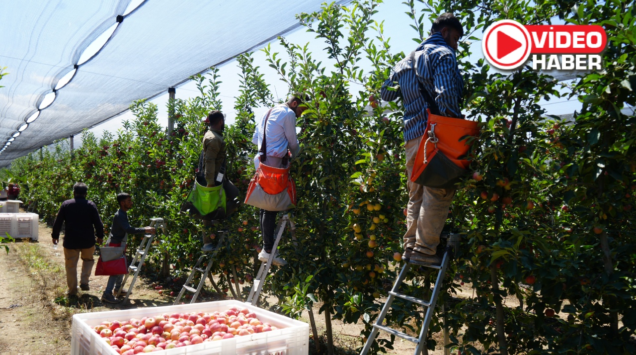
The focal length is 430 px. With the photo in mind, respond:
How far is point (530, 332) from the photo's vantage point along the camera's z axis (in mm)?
2678

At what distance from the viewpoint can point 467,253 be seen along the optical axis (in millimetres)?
2832

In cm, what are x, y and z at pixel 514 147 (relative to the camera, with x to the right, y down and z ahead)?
(115, -17, 253)

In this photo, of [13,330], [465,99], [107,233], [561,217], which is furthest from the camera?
[107,233]

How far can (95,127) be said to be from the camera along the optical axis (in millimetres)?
16188

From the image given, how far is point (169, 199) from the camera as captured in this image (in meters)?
6.89

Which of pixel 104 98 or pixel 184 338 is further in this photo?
pixel 104 98

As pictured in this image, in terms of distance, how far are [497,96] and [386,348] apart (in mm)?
3088

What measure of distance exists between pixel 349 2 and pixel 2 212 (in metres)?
14.6

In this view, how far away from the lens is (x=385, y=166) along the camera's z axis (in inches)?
133

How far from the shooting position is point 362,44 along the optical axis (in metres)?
3.72

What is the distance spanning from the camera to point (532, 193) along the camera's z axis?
2.85 meters

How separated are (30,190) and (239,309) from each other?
71.4ft

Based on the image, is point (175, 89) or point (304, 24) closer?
point (304, 24)

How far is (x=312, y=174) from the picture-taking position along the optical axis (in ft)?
13.3

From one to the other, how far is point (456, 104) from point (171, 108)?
5640 millimetres

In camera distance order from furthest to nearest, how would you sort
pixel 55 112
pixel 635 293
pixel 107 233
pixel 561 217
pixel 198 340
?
pixel 55 112
pixel 107 233
pixel 561 217
pixel 198 340
pixel 635 293

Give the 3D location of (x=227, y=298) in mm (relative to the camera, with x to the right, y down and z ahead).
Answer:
(-1324, 1766, 6316)

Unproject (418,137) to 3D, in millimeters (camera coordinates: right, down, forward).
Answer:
(666, -263, 2881)

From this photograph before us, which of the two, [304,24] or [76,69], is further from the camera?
[76,69]

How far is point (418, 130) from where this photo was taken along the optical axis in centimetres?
287

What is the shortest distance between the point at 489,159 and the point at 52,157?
22377mm

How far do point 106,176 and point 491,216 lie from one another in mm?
9580
